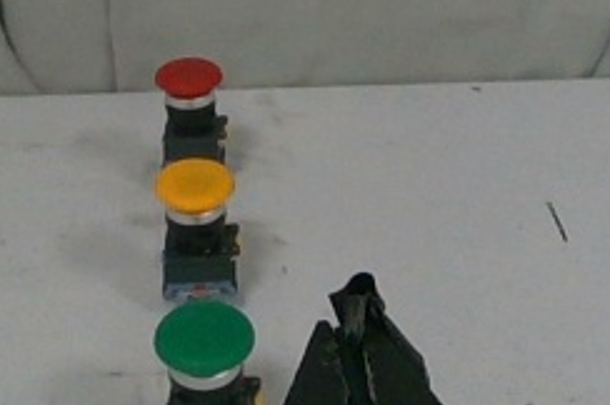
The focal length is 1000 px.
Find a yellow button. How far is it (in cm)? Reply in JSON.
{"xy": [193, 186], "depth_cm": 46.6}
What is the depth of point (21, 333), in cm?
49.3
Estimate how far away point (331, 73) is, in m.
0.686
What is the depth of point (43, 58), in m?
0.676
